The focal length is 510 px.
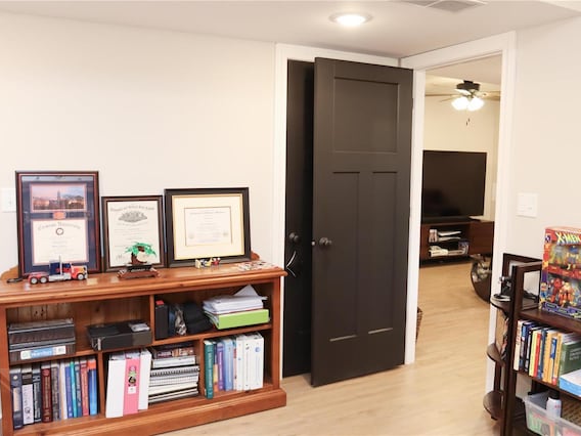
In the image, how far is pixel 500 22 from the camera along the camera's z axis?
259 cm

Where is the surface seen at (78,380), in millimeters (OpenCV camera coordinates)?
(-1052, 803, 2516)

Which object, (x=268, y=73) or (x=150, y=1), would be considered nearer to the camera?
(x=150, y=1)

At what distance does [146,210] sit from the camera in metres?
2.79

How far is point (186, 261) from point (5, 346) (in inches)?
38.2

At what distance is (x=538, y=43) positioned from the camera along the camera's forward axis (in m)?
2.64

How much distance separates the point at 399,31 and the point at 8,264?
2.37 metres

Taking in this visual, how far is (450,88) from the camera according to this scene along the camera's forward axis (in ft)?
21.2

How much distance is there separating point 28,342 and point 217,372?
3.24ft

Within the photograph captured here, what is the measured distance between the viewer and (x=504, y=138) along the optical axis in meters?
2.83

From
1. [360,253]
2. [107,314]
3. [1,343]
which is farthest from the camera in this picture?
[360,253]

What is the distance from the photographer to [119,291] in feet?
7.96

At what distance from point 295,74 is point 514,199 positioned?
1463 millimetres

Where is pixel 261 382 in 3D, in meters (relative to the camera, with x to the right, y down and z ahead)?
(-0.17, 0.94, 2.94)

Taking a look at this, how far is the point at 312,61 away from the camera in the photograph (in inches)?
125

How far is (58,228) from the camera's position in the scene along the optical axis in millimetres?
2578

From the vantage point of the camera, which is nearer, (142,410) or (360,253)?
(142,410)

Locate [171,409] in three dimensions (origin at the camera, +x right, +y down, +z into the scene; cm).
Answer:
(-63, 101, 269)

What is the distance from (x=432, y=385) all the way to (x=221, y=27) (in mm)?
2533

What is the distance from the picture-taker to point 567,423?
2.34 metres

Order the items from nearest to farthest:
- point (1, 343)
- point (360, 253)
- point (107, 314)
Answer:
point (1, 343)
point (107, 314)
point (360, 253)

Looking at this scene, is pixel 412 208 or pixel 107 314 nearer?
pixel 107 314

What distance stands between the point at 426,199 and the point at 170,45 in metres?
4.96
